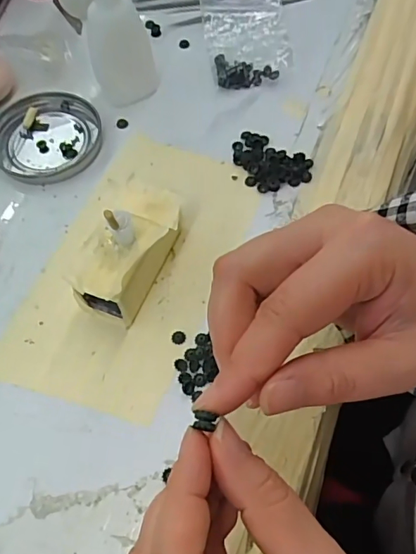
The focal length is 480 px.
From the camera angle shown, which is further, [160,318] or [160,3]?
[160,3]

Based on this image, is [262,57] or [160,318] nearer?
[160,318]

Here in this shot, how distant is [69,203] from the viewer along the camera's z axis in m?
0.34

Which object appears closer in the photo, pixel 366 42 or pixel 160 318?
pixel 160 318

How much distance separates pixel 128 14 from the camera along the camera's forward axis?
1.126 feet

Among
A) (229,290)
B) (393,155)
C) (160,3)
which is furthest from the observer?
(160,3)

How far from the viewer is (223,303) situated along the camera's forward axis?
0.17m

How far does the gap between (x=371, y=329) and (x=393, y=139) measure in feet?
0.73

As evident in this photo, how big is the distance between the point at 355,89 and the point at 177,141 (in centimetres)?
13.8

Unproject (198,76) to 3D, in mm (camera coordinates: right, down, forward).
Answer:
(-6, -155, 406)

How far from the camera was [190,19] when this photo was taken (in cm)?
43.3

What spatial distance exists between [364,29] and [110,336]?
31.8 cm

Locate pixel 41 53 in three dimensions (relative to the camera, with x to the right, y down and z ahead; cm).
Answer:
(-12.4, -16.4, 39.4)

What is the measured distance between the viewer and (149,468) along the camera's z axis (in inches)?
9.83

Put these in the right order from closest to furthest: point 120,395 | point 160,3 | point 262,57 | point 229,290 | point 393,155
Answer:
point 229,290 < point 120,395 < point 393,155 < point 262,57 < point 160,3

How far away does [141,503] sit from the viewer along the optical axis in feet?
0.79

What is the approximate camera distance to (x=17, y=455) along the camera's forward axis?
258 millimetres

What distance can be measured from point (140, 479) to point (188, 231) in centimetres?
16.0

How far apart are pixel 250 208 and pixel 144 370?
134 mm

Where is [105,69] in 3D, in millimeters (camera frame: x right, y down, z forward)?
(-72, -144, 368)

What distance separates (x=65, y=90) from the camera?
39.5 cm

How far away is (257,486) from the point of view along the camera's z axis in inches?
5.83

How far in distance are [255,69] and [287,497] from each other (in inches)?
13.07
